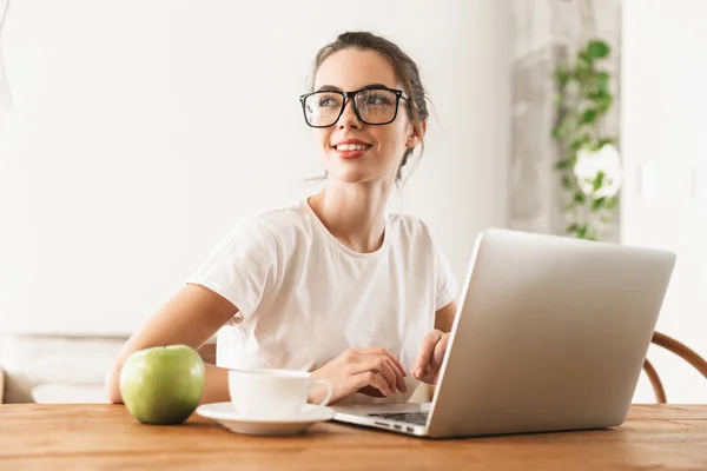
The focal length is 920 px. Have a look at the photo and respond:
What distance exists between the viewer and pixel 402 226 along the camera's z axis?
185 cm

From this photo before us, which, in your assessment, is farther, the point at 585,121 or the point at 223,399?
the point at 585,121

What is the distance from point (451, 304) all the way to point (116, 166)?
181 centimetres

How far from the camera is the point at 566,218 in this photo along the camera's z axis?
12.5 ft

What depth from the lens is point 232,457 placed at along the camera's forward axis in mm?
890

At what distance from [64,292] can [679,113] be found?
2.32 meters

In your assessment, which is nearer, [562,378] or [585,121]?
[562,378]

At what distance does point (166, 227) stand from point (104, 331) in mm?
436

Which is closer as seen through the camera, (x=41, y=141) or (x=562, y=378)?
(x=562, y=378)

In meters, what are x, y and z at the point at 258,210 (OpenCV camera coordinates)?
(-0.36, -0.10, 3.51)

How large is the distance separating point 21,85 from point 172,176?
24.2 inches

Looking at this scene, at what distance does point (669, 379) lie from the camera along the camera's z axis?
336cm

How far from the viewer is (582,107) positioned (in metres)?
3.81

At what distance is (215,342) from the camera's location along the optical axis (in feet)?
9.38

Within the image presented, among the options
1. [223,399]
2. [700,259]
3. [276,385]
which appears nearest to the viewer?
[276,385]

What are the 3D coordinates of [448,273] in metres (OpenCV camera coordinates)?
(0.20, 0.08, 1.91)

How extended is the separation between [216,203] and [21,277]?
0.74m

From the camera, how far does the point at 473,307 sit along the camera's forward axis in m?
0.98

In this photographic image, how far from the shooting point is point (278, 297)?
1.63 m

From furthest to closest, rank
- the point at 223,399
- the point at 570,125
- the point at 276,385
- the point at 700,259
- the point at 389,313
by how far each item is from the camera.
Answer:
the point at 570,125
the point at 700,259
the point at 389,313
the point at 223,399
the point at 276,385

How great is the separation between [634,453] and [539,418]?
0.14 m

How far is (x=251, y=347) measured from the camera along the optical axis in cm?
164

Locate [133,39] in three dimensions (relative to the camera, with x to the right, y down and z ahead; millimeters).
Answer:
(-808, -722, 3367)
